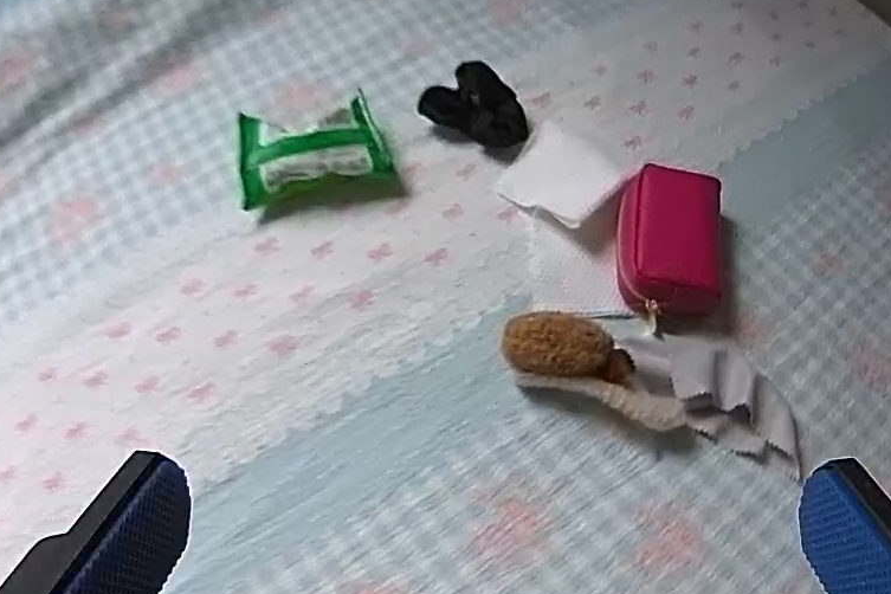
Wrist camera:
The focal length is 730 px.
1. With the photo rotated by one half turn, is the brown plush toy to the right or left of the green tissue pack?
left
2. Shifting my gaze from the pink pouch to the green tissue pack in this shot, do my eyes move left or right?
left
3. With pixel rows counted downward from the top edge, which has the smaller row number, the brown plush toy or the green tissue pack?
the green tissue pack
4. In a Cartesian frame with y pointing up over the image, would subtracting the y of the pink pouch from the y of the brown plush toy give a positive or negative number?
negative
